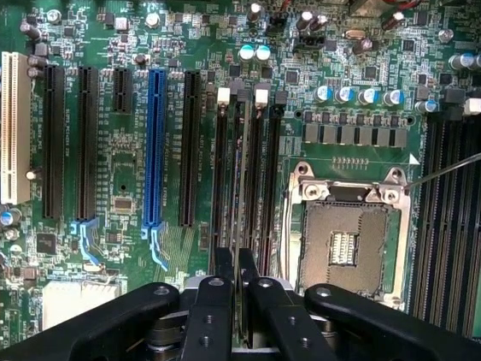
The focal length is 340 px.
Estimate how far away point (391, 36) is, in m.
0.195
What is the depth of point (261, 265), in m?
0.203
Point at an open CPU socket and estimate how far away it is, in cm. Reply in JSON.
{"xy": [349, 240], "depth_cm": 20.3}
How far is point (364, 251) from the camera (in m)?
0.203
